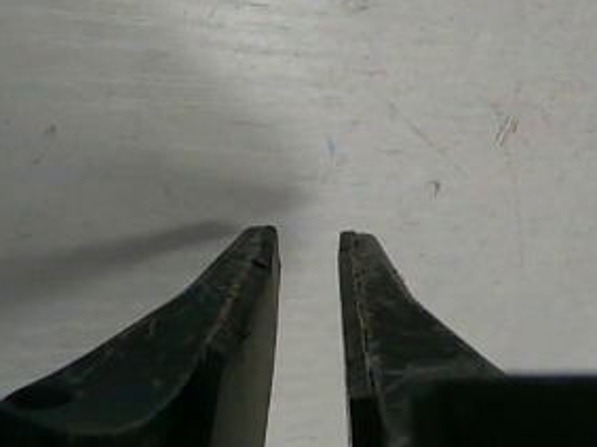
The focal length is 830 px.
Checking: how far is the point at (313, 47) from my camera right now, in centimeters? Answer: 14.5 centimeters.
What's the distance from my viewpoint to the point at (353, 117), in centimeters? Answer: 15.7 centimeters.
quick q: the point at (317, 249) under 40 centimeters from the cam? Answer: Yes.
Of the point at (338, 222) and the point at (193, 363), which one is farther from the camera? Answer: The point at (338, 222).
